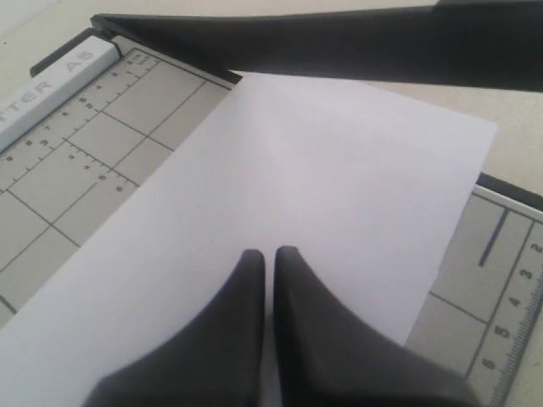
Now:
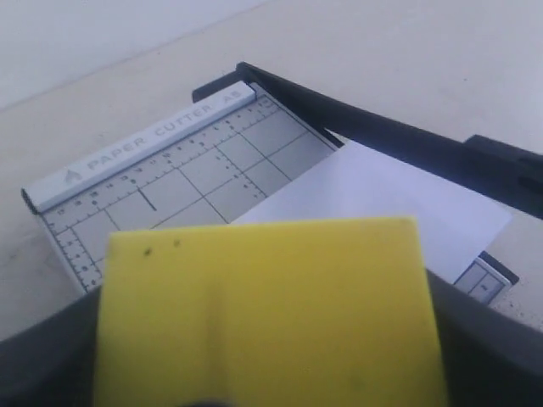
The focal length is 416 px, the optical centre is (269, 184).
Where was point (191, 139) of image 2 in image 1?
[27, 140]
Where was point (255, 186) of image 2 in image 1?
[135, 184]
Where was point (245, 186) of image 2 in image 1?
[118, 188]
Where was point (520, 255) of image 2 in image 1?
out of view
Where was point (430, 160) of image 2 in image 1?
[388, 58]
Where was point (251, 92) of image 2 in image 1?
[109, 48]
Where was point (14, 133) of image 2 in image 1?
out of view
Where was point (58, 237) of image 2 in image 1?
out of view
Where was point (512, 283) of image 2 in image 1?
out of view
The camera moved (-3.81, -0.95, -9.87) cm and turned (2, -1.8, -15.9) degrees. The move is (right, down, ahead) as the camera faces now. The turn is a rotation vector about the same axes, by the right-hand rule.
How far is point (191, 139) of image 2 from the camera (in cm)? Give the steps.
Match in image 1: (27, 140)
Lens distortion: small
Without the rotation = (27, 140) rotated by (-2, 1.8, 15.9) degrees = (64, 94)
Shift in x = 64 - 191 = -127 px
Pixels from centre = 64 - 269 = -205 px
Depth = (focal length * move right - pixels from centre * move ahead) / shift = (416 * (-3.81) - (-205) * (-9.87)) / (-127) = (-1584.96 - 2023.35) / (-127) = -3608.31 / (-127) = 28.4 cm
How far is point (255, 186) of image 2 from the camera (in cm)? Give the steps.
Match in image 1: (135, 184)
Lens distortion: small
Without the rotation = (135, 184) rotated by (-2, 1.8, 15.9) degrees = (152, 164)
Shift in x = 152 - 255 = -103 px
Pixels from centre = 152 - 269 = -117 px
Depth = (focal length * move right - pixels from centre * move ahead) / shift = (416 * (-3.81) - (-117) * (-9.87)) / (-103) = (-1584.96 - 1154.79) / (-103) = -2739.75 / (-103) = 26.6 cm
